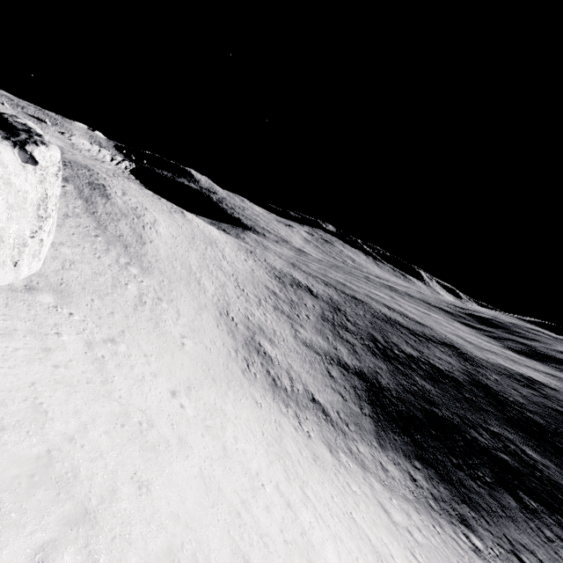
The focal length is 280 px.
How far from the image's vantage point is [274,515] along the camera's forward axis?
13.4 m

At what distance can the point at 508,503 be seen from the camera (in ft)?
101

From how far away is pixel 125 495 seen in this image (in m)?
8.46

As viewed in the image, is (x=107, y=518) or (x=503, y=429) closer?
(x=107, y=518)

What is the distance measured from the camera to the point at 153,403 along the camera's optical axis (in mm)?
14539

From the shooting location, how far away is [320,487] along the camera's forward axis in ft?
66.6

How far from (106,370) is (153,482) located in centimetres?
660

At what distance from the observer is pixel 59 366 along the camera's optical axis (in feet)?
38.9

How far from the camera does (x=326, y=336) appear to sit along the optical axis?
51.8 metres

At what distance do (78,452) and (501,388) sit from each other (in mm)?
74378

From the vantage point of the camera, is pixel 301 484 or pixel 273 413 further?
pixel 273 413

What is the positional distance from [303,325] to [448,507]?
97.2 ft

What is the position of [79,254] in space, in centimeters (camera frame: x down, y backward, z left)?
(-221, -2320, 1664)

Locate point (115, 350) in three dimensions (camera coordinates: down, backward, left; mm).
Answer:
(4032, -16438, 9683)

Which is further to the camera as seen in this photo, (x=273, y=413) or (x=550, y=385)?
(x=550, y=385)

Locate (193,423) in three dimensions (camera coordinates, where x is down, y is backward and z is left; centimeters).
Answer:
(799, -1583, 492)

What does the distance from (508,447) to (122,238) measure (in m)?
58.6

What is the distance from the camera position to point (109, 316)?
19375 mm

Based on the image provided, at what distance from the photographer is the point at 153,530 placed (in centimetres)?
804

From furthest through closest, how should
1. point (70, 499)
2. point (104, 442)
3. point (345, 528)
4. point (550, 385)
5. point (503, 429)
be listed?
point (550, 385), point (503, 429), point (345, 528), point (104, 442), point (70, 499)

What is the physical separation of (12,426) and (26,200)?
1211cm

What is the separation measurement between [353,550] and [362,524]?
14.1 ft

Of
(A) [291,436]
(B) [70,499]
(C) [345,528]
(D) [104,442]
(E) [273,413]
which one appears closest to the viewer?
(B) [70,499]
